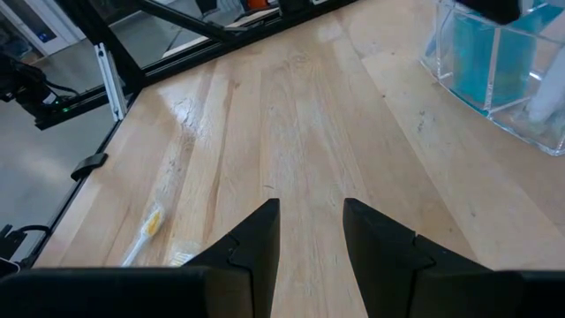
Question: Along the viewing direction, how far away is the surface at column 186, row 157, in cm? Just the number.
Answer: 36

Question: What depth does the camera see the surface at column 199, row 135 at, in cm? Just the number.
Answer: 38

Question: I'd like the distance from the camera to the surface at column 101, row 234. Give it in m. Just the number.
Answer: 0.31

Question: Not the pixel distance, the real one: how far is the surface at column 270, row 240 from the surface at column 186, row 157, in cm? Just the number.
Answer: 30

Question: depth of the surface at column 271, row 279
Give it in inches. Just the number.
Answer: 3

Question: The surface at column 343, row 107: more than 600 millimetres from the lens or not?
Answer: no

